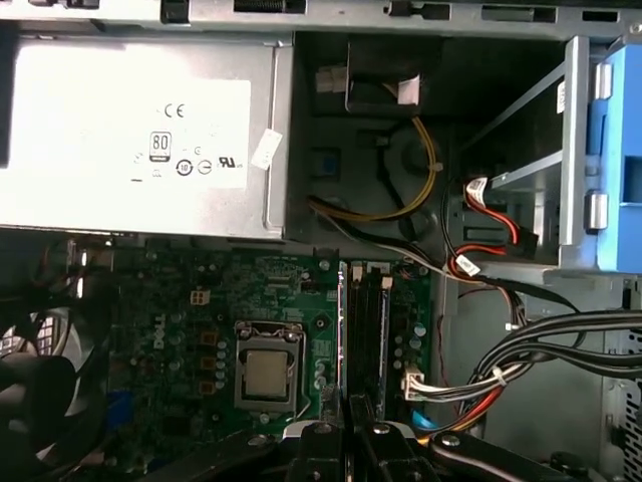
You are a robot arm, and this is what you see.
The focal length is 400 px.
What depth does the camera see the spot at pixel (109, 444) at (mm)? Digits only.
289
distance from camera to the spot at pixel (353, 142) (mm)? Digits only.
307
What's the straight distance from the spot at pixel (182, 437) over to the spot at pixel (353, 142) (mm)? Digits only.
259
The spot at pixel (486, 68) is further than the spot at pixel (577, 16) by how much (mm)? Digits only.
40
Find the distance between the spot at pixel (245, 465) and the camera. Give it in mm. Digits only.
92
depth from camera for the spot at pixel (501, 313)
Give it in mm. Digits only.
305
